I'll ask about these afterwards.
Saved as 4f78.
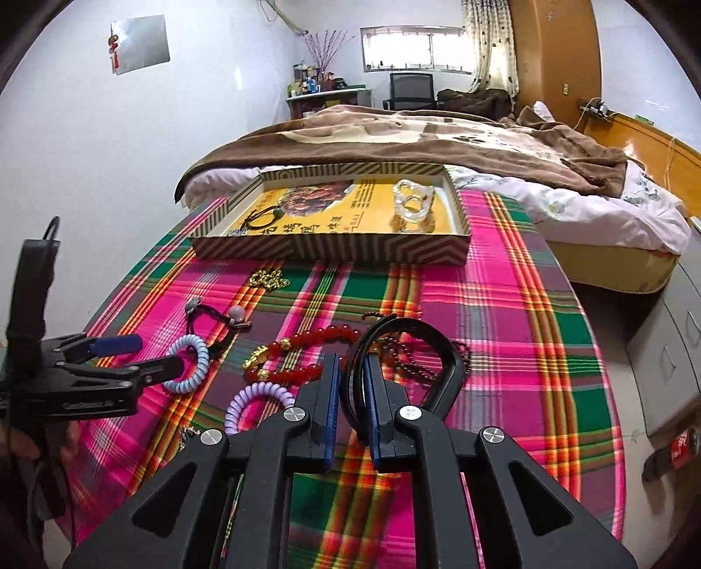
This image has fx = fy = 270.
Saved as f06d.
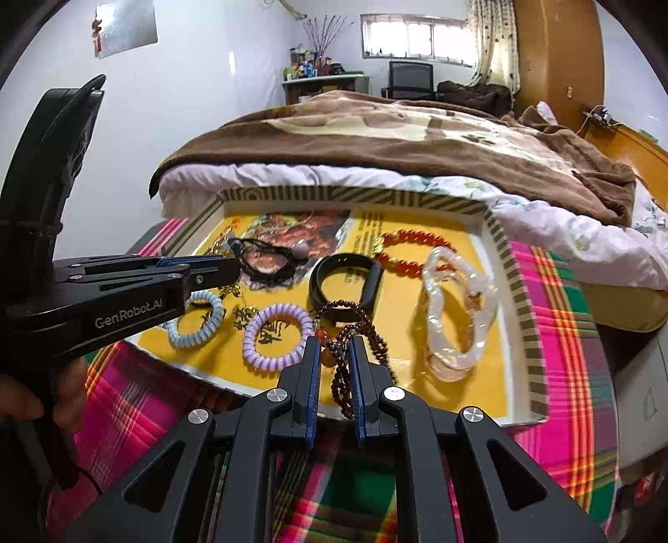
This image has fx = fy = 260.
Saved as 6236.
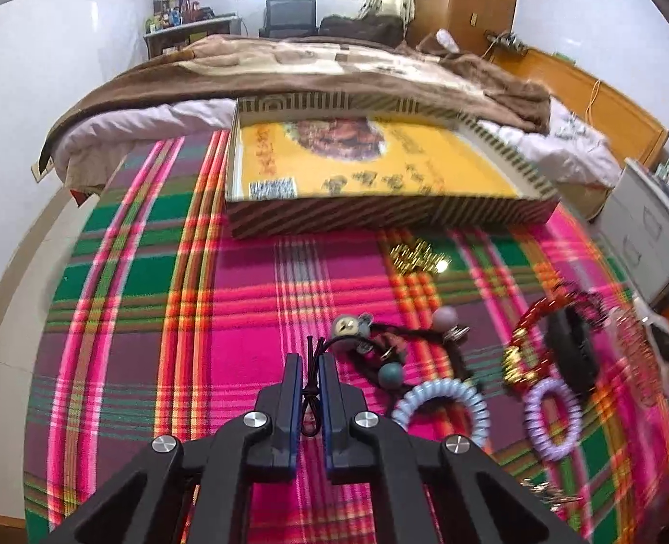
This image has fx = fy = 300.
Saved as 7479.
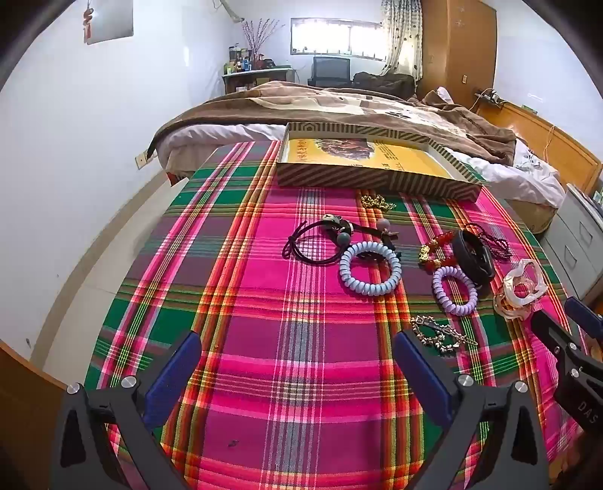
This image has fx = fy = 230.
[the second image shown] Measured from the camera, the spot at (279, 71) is seventy inches away.
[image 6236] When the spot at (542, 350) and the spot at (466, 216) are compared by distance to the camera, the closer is the spot at (542, 350).
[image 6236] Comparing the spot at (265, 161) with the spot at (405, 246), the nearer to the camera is the spot at (405, 246).
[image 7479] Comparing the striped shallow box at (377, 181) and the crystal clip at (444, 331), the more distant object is the striped shallow box.
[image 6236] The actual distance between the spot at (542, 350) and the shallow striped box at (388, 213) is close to six inches.
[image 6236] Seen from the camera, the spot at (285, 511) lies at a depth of four inches.
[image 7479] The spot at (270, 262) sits eight inches from the camera.
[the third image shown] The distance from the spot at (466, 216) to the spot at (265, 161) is eight inches.
